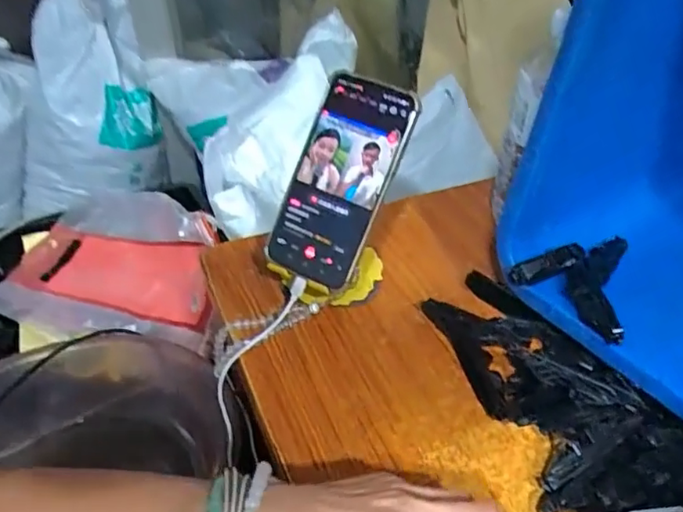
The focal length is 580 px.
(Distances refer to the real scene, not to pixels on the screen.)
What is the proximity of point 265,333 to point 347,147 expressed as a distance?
0.164 meters

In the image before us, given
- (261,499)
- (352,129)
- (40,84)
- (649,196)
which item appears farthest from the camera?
(40,84)

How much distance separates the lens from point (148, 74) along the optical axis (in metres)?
1.131

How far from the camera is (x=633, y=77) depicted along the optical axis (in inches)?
17.74

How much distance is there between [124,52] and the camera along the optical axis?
118.3 centimetres

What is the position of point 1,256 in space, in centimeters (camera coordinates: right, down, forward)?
(-60.3, 0.1, 104.1)

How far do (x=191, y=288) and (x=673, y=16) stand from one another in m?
0.692

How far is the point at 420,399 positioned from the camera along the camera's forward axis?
0.421 m

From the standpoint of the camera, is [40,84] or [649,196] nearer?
[649,196]

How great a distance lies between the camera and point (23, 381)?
2.260ft

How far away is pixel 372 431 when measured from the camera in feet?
1.329

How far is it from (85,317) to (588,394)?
75.3 cm

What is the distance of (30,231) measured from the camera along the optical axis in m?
1.068

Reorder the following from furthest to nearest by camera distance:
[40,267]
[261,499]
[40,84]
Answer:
[40,84]
[40,267]
[261,499]

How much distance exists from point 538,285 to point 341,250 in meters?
0.156

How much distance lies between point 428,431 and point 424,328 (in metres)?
0.093

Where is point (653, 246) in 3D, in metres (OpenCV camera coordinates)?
(0.271, -0.008, 0.495)

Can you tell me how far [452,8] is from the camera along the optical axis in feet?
3.476

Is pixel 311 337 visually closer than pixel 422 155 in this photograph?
Yes

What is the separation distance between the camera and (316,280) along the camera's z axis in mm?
475

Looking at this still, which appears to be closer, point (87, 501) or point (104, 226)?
point (87, 501)

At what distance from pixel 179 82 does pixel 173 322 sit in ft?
1.658

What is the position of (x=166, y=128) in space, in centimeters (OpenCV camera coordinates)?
(-33.8, -24.8, 112.7)
